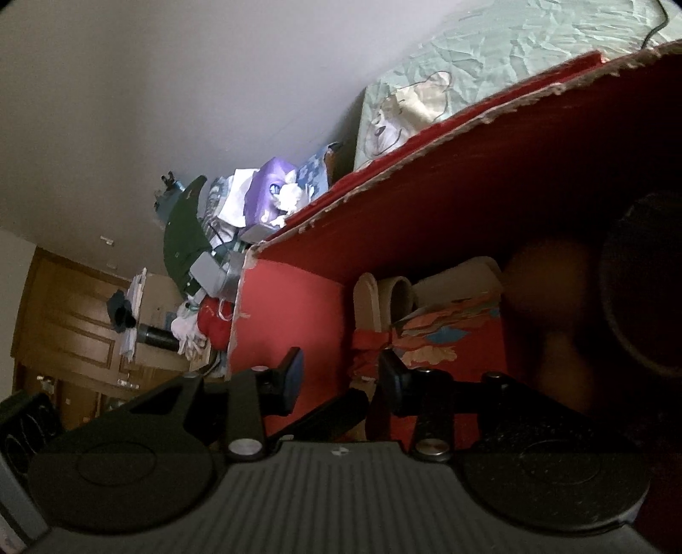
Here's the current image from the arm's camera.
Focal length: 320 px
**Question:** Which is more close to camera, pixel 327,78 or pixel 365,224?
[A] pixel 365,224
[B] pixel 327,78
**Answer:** A

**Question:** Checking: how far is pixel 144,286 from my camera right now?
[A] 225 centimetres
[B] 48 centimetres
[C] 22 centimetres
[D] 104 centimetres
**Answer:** D

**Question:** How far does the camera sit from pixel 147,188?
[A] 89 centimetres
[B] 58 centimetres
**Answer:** A

